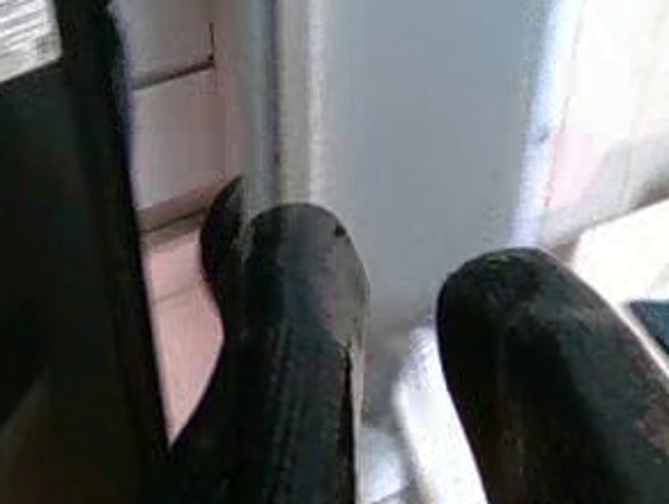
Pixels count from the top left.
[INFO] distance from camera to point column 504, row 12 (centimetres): 33
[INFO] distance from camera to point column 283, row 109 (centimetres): 46
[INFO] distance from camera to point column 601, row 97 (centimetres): 34
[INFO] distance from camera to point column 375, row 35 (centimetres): 40
